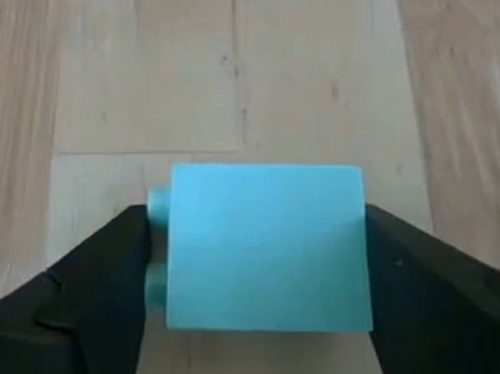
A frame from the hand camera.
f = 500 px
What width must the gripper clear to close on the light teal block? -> 3.7 centimetres
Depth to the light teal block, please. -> 9.5 centimetres
